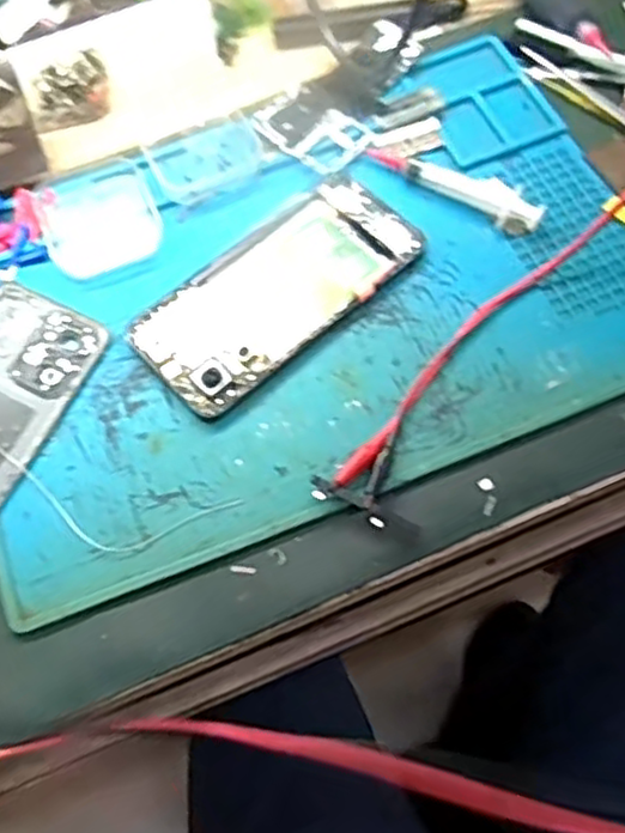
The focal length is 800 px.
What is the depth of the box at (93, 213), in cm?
45.9
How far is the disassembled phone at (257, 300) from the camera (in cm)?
43.5
